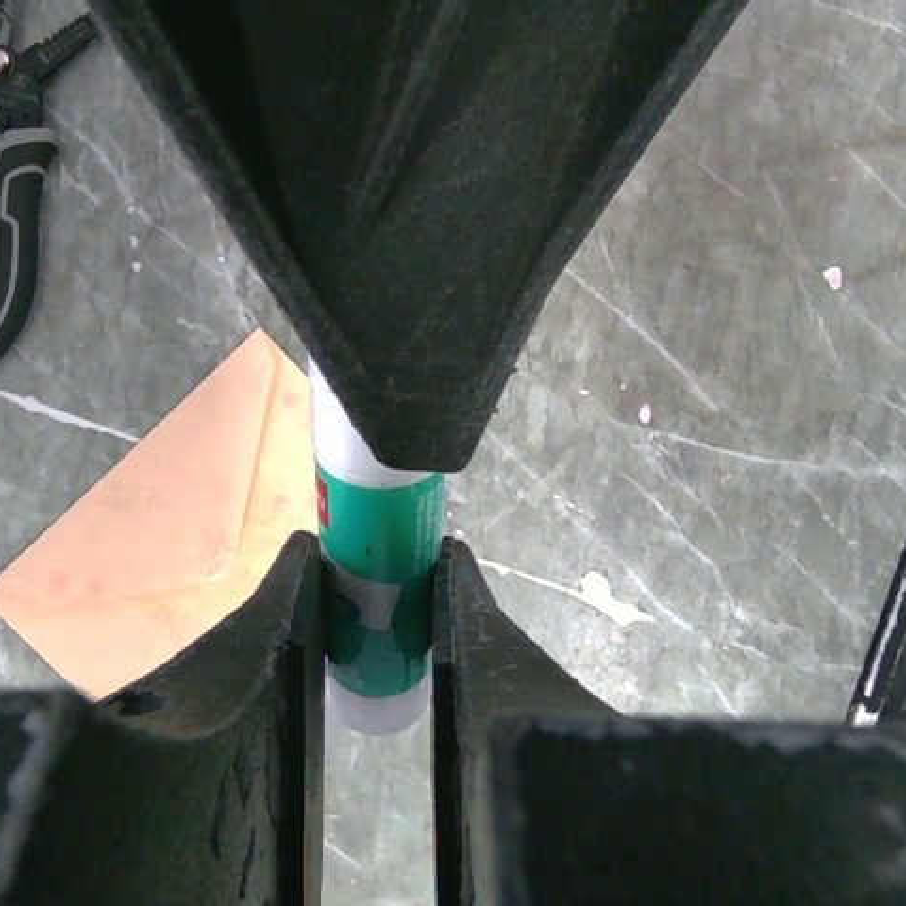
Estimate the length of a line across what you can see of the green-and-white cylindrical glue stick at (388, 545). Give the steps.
Real size: about 1.8 cm
Endpoints: (322, 549), (441, 542)
Size in pixels = sqrt((441 - 322)^2 + (549 - 542)^2) = 119 px
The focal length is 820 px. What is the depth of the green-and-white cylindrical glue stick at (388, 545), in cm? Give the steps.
Depth = focal length * real size / size in pixels = 820 * 1.8 / 119 = 12.4 cm
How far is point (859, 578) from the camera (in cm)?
36.6
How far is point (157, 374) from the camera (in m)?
0.34
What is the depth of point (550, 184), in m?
0.08
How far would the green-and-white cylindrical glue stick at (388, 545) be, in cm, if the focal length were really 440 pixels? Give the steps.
Depth = focal length * real size / size in pixels = 440 * 1.8 / 119 = 6.7 cm
